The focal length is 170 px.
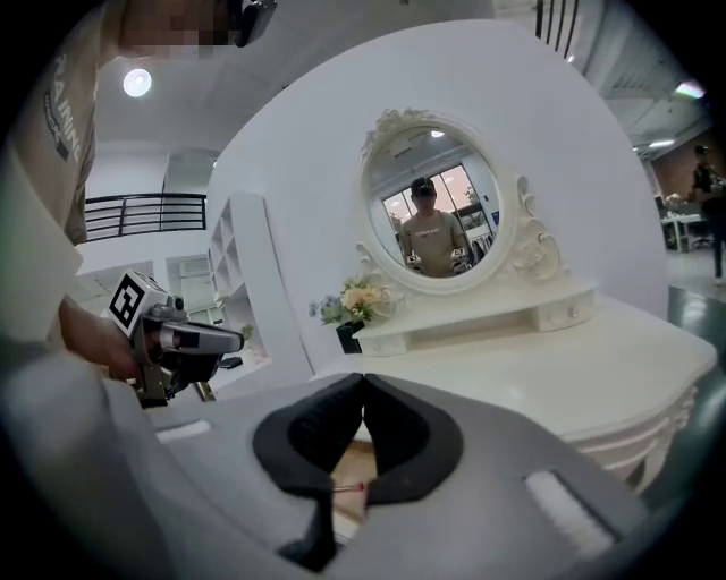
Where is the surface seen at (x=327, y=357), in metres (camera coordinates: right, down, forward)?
(-0.228, 0.422, 1.002)

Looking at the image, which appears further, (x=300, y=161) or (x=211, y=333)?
(x=300, y=161)

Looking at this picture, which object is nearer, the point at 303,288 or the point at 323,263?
the point at 323,263

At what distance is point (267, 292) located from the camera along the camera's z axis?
1.02m

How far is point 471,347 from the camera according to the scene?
0.42 meters

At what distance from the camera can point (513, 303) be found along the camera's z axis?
0.36m

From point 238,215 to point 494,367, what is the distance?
4.767 feet

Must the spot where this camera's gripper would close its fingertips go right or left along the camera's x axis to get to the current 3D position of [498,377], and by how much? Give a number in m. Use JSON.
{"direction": "right", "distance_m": 0.275}

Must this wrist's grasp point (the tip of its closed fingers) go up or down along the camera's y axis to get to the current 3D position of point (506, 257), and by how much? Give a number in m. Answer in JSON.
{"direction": "up", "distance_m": 0.145}

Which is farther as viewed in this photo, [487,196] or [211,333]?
[487,196]

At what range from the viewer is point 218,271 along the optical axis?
1.30 metres

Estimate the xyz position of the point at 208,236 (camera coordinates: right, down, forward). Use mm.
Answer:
(-2658, -897, 2265)

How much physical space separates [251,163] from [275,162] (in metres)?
0.50

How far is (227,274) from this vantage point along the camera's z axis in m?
1.35

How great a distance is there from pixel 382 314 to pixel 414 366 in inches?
9.86

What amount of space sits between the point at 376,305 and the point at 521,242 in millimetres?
517

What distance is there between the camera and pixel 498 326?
1.424ft

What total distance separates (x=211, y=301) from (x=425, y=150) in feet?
13.49

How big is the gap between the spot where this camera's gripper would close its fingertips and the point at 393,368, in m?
0.42

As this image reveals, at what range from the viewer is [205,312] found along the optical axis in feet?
8.90

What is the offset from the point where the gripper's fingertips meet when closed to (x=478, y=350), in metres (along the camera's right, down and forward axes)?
(0.305, 0.110, 0.283)

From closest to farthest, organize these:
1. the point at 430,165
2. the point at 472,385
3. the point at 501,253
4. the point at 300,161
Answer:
the point at 472,385
the point at 501,253
the point at 430,165
the point at 300,161

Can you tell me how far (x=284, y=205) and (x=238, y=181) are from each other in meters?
1.04

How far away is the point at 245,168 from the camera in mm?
1264

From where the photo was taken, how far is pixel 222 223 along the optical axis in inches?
42.39

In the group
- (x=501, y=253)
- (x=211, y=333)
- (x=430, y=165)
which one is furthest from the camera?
(x=430, y=165)

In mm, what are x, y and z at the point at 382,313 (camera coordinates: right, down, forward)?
(71, 94, 654)
